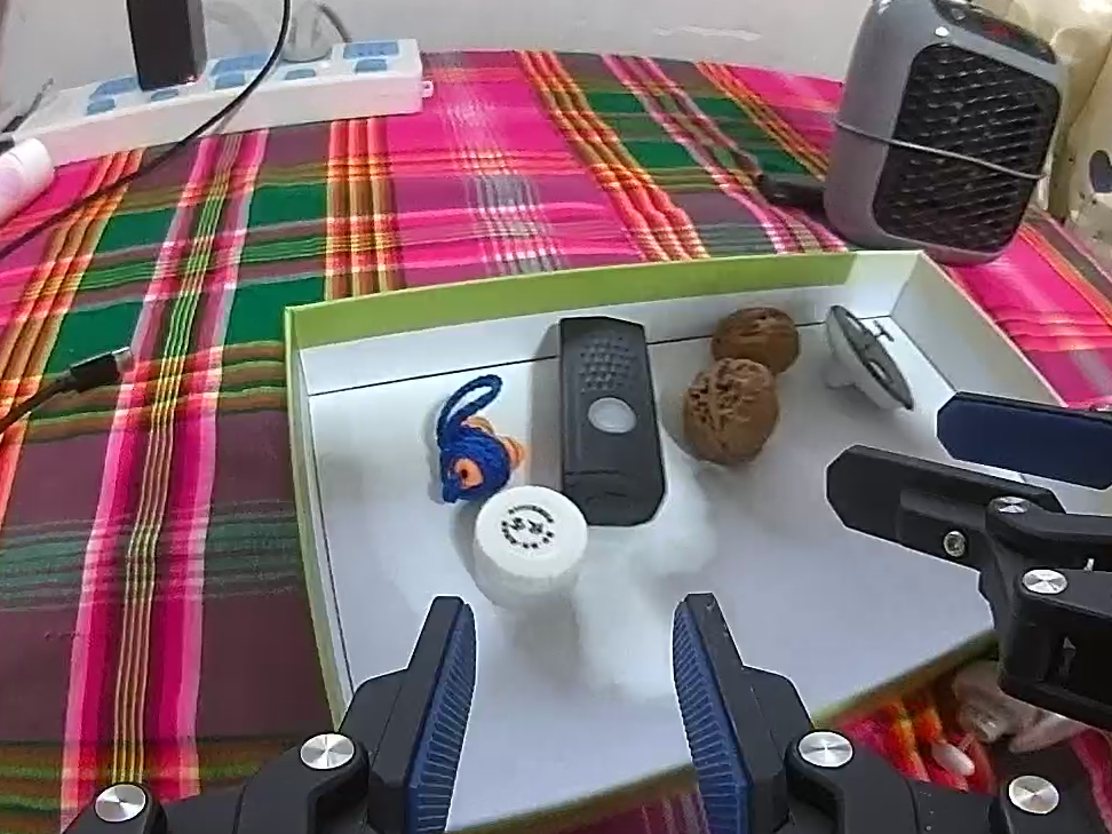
> In the camera image, which way does the gripper travel when it goes straight from the white power strip over to the black remote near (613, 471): left or right?
right
> If this photo were printed and then turned round through a half circle, which side would the white power strip be on, right or left?
right
> If a depth cutoff kept only the closer of the white power strip and the white round cap near (530, 539), would the white power strip be kept?
no
> Assuming they are the same real size, which would fill less of this camera's frame, the black remote or the white power strip?
the white power strip
